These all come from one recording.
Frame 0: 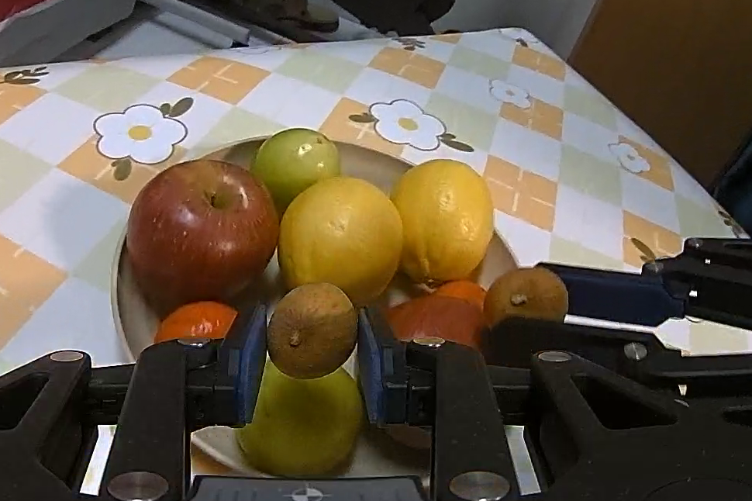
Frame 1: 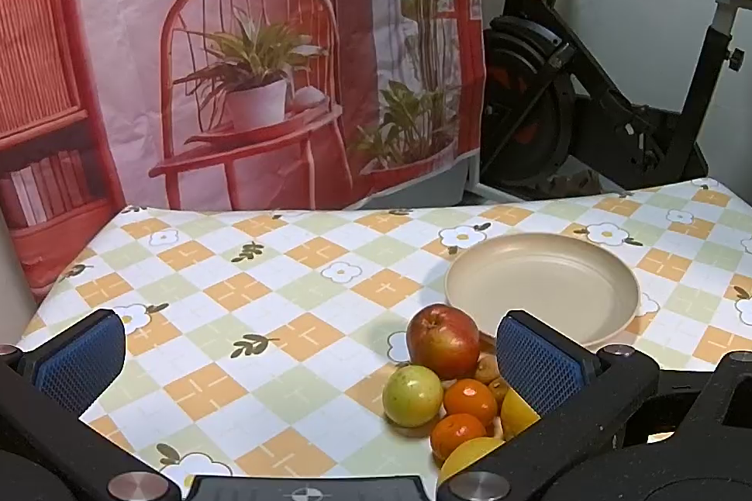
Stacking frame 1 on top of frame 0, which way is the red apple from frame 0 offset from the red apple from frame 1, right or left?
left
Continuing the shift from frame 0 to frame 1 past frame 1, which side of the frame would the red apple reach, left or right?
right
